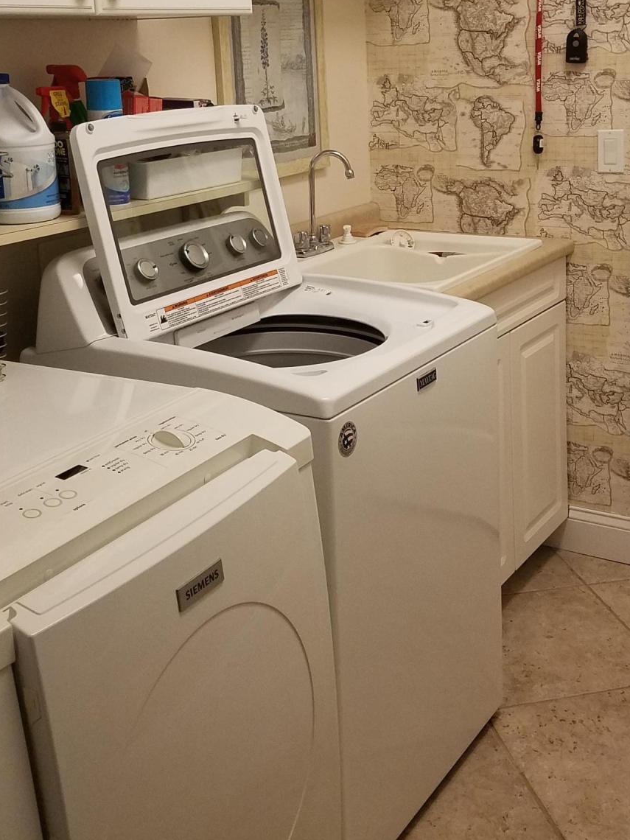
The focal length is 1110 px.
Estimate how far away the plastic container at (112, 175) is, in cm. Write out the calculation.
Edges: (103, 78), (112, 205)
True size: about 24.7 cm
Size in pixels = sqrt((112 - 103)^2 + (205 - 78)^2) = 127 px
Distance from the camera = focal length * true size / size in pixels = 1110 * 24.7 / 127 = 215.9 cm
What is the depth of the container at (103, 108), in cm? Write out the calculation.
Edges: (102, 77), (112, 205)
True size: about 24.7 cm
Size in pixels = sqrt((112 - 102)^2 + (205 - 77)^2) = 128 px
Distance from the camera = focal length * true size / size in pixels = 1110 * 24.7 / 128 = 214.2 cm
